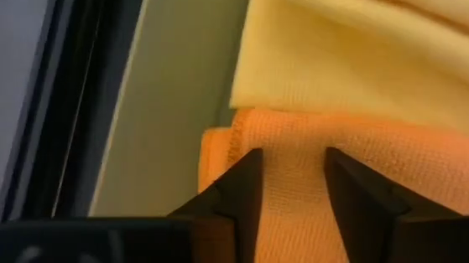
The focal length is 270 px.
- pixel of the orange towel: [403, 172]
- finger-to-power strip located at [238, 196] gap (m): No power strip in view.
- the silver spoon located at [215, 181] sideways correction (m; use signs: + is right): Silver spoon not visible.
